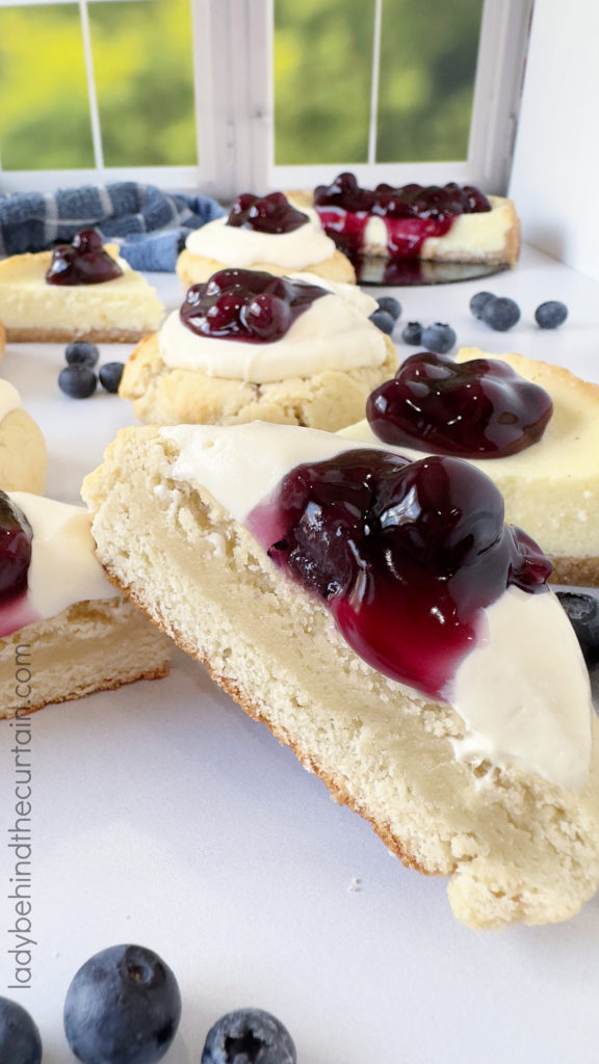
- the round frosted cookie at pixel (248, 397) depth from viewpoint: 14.3 inches
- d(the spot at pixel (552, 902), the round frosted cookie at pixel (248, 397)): 7.5 inches
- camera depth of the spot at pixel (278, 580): 9.3 inches
